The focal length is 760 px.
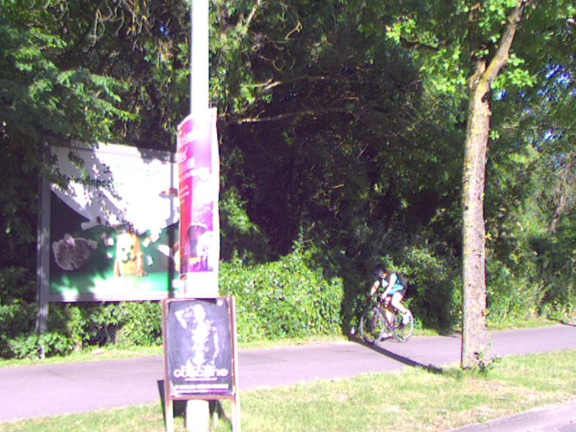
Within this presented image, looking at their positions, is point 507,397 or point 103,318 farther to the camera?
point 103,318

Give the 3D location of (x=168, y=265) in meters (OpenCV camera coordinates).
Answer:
(-2.38, 0.95, 14.95)

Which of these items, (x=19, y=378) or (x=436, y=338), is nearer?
(x=19, y=378)

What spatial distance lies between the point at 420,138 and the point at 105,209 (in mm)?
8507

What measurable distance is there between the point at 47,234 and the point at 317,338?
568 centimetres

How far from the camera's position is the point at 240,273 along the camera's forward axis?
56.1ft

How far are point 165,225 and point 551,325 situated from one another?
11569mm

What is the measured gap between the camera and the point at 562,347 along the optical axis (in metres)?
15.3

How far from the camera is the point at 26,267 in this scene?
43.5ft

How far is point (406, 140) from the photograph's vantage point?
18715mm

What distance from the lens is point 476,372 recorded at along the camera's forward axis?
1016 centimetres

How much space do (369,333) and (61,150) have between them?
7548mm

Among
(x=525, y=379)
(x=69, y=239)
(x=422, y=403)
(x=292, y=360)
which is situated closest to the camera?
(x=422, y=403)

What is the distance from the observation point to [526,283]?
73.6 feet

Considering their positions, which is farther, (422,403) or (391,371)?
(391,371)

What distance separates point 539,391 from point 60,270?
26.3 ft

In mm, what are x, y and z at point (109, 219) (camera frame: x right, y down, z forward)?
(-3340, 47, 13940)

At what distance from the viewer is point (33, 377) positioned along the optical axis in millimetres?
9000

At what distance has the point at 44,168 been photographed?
11.0 metres

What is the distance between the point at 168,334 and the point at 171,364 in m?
0.26

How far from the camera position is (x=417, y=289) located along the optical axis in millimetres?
19581

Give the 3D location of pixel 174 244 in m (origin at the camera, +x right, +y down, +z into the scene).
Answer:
(-2.28, 0.55, 15.03)

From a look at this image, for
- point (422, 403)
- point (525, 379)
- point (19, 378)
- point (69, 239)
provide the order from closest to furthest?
point (422, 403) < point (19, 378) < point (525, 379) < point (69, 239)
